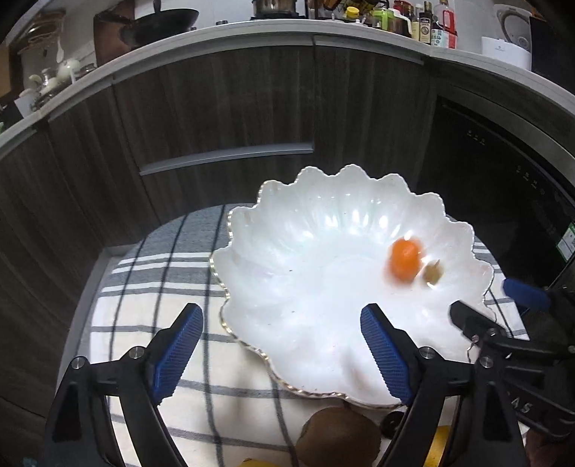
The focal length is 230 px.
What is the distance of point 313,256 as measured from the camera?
27.5 centimetres

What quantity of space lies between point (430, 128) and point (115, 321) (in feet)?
3.026

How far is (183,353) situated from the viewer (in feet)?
0.261

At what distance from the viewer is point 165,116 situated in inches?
21.67

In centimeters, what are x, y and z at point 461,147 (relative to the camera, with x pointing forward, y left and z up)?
(48.7, -49.8, 25.2)

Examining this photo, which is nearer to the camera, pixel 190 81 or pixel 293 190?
pixel 293 190

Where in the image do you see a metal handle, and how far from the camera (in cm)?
(228, 154), 67.1 cm

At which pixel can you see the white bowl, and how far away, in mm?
(321,259), 272 mm

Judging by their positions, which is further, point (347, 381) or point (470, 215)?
point (470, 215)

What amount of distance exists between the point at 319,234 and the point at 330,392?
0.201 meters

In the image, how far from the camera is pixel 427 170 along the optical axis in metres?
0.680

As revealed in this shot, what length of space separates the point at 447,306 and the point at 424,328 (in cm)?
3.9

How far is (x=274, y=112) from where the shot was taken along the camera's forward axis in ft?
1.968

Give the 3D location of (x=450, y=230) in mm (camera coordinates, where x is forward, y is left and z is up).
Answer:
(232, -201, 6)

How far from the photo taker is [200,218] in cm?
34.3

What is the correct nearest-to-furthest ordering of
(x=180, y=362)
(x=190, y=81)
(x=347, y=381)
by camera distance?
(x=180, y=362)
(x=347, y=381)
(x=190, y=81)

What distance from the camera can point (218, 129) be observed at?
613mm

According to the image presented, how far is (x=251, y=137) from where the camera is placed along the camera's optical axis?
2.123 feet

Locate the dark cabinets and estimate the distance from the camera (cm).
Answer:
(217, 102), 55.4 cm

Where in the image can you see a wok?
(161,21)

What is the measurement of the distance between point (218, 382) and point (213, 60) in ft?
2.242
